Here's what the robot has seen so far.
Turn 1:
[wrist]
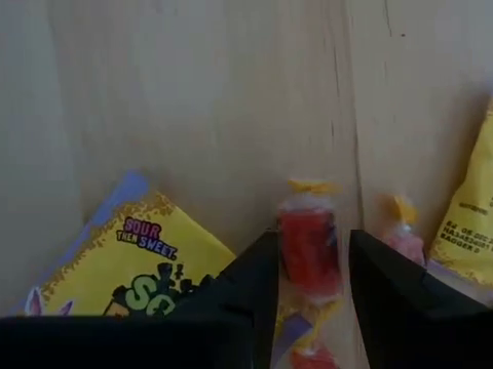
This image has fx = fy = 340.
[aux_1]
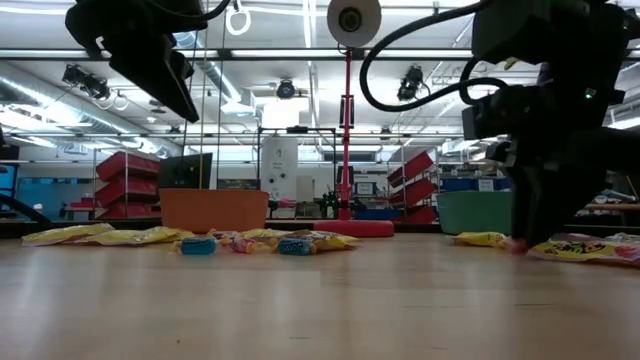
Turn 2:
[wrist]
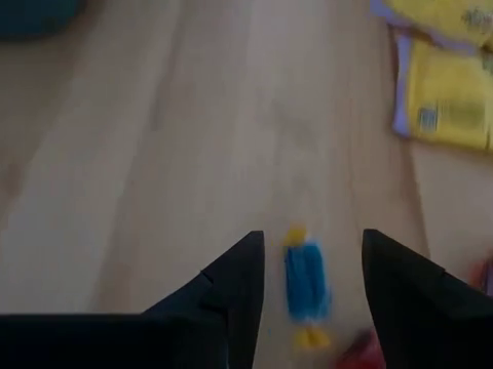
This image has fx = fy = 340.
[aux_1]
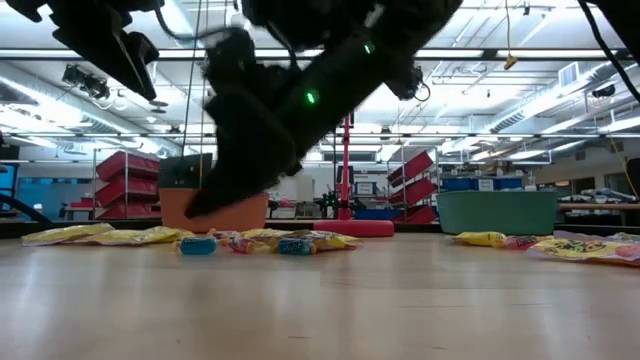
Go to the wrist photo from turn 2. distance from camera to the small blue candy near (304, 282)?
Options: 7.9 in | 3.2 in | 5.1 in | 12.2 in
5.1 in

